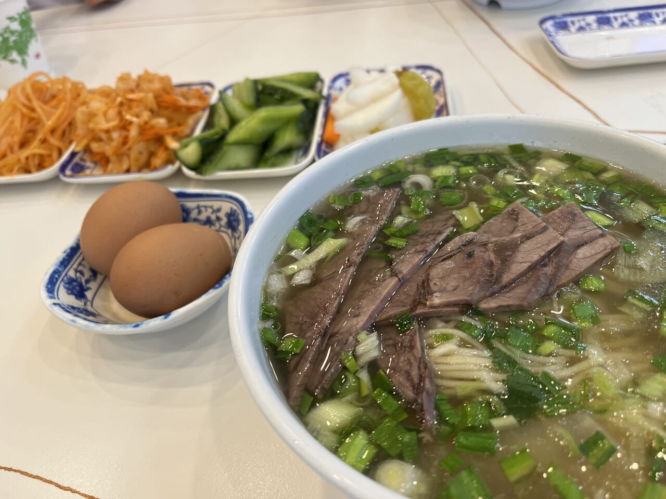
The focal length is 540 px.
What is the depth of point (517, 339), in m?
0.186
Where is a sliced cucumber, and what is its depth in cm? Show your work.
Pixel: (263, 123)
Edge pixels: (225, 141), (303, 105)
Size in pixels = sqrt((303 - 225)^2 + (141 - 105)^2) = 86 px
True size: about 5.3 cm
Depth = focal length * true size / size in pixels = 540 * 5.3 / 86 = 33.3 cm
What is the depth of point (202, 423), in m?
0.212
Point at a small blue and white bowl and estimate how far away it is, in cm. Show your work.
Pixel: (94, 287)
Edge pixels: (58, 316), (252, 213)
Size in pixels = sqrt((252 - 58)^2 + (316 - 213)^2) = 220 px
True size: about 10.4 cm
Depth = focal length * true size / size in pixels = 540 * 10.4 / 220 = 25.5 cm
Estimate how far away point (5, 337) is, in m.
0.250
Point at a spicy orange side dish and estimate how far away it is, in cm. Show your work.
Pixel: (137, 122)
Edge pixels: (77, 142), (208, 99)
Size in pixels = sqrt((208 - 77)^2 + (142 - 99)^2) = 138 px
True size: about 8.9 cm
Depth = focal length * true size / size in pixels = 540 * 8.9 / 138 = 34.8 cm
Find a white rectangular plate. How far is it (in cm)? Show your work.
Pixel: (95, 173)
Edge pixels: (64, 181), (207, 117)
Size in pixels = sqrt((207 - 64)^2 + (181 - 117)^2) = 157 px
True size: about 9.8 cm
Depth = focal length * true size / size in pixels = 540 * 9.8 / 157 = 33.7 cm
